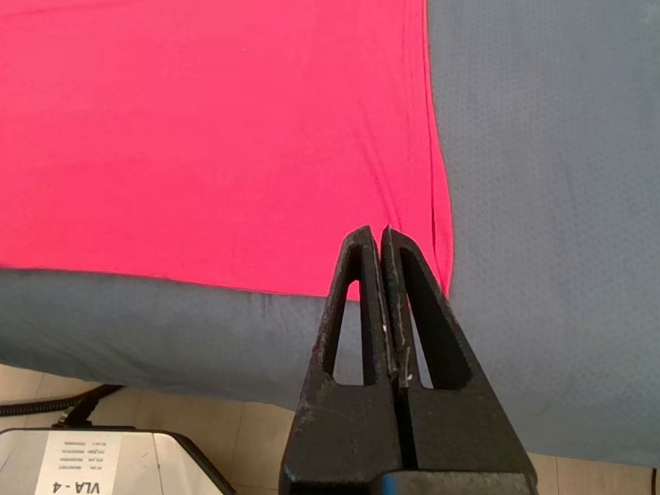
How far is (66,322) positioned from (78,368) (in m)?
0.105

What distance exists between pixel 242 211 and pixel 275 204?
0.030 m

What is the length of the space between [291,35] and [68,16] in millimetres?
235

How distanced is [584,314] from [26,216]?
1.654ft

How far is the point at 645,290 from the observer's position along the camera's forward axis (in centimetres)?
42.3

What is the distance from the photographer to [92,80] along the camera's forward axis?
0.463 m

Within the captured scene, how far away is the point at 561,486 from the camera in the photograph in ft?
3.285

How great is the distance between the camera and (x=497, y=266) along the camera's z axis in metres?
0.424

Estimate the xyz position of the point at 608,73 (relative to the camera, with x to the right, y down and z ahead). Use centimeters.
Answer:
(30.3, -19.0, 50.0)

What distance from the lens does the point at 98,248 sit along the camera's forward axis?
0.405 m

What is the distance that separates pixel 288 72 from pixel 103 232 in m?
0.243

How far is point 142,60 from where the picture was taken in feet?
1.568

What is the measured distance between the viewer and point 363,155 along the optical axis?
455mm

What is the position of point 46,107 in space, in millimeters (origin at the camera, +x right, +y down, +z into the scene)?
(-273, -134, 448)

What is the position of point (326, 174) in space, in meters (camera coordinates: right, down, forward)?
(-0.004, -0.069, 0.444)

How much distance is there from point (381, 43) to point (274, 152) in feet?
0.605

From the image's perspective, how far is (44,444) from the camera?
0.697 metres

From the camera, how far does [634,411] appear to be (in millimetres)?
434
